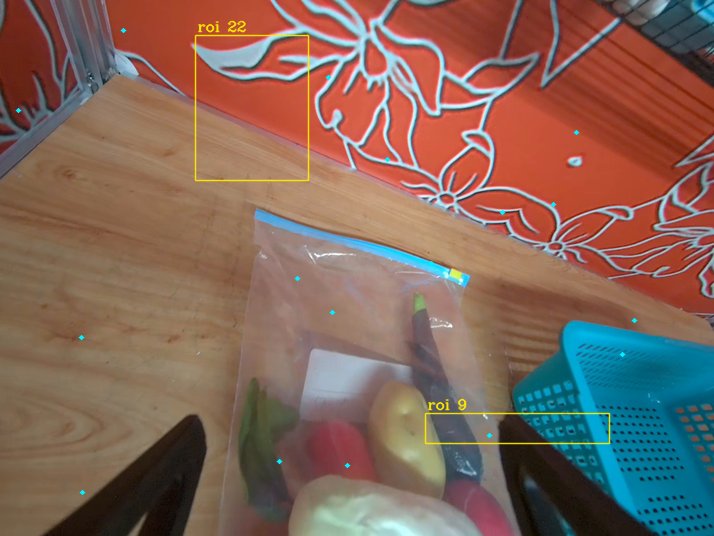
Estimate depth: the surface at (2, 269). The depth is 8.7 inches.
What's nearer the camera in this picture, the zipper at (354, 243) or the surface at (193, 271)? Looks like the surface at (193, 271).
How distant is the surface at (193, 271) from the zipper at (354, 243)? I'd say 6.7 inches.
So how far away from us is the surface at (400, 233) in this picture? 16.2 inches.
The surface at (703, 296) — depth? Approximately 24.8 inches.
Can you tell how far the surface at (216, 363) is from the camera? Estimated at 9.9 inches.
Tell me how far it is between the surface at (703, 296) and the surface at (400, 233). Approximately 27.1 inches.
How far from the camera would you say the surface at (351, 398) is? The camera is 10.5 inches from the surface at (351, 398).
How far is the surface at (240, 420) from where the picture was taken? Close to 9.0 inches.
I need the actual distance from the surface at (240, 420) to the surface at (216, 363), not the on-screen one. The distance is about 2.0 inches.
